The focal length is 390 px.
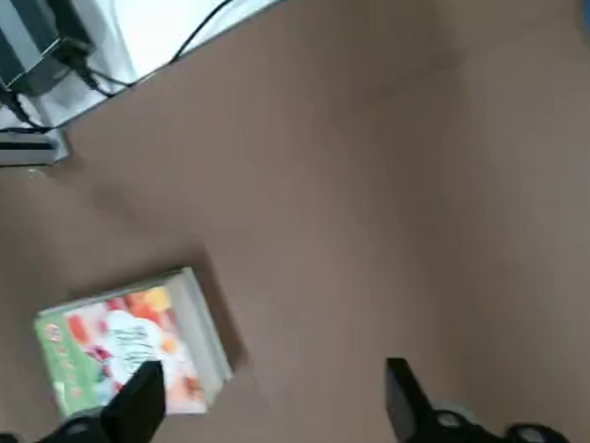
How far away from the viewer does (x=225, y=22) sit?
463mm

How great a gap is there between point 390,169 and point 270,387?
13.23 inches

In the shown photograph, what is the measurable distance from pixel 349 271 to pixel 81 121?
0.42m

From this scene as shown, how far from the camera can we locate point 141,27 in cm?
49.3

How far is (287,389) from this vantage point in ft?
1.72

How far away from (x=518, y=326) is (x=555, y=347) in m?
0.04

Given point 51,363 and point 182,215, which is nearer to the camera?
point 182,215

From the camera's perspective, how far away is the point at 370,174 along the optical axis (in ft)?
1.47

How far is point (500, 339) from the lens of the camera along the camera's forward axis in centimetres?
43.9

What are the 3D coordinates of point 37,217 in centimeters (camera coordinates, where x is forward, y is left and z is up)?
(58.9, 39.2, 0.7)

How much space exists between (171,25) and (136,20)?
0.05 metres

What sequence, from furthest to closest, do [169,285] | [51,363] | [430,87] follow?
[51,363] > [169,285] > [430,87]

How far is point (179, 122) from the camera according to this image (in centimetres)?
50.0

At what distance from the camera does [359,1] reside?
0.42 meters

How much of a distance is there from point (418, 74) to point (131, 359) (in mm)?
500

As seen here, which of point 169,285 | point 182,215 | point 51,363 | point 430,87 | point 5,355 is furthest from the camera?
point 5,355

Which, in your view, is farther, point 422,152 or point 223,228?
point 223,228

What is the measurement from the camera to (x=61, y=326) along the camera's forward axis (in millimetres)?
548

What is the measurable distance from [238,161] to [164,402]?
379 millimetres

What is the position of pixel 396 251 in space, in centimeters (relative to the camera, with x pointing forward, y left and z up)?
(45.4, -12.0, -3.6)

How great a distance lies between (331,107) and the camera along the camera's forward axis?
447 millimetres

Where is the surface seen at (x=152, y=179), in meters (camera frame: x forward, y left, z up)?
(0.525, 0.192, 0.057)

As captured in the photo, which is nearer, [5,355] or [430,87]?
[430,87]
